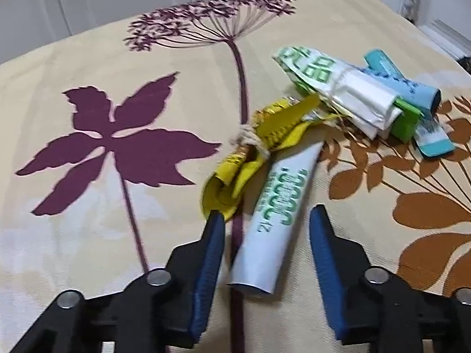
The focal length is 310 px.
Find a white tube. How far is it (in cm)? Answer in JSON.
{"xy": [257, 264], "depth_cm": 10.9}
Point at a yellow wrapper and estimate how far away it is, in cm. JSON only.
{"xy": [280, 125], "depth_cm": 15.0}
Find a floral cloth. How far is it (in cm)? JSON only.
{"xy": [62, 170], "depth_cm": 15.5}
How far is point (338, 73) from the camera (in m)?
0.17
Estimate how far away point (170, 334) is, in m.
0.06
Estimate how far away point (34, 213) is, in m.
0.14
